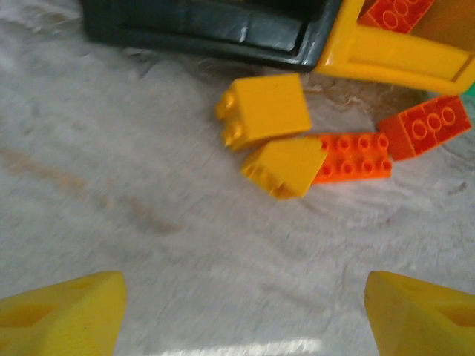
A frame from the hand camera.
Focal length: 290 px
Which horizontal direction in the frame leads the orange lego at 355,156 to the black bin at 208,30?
Left.
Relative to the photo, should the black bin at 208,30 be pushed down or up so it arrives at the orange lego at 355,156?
Down.
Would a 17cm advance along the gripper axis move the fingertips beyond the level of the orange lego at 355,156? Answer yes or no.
Yes.
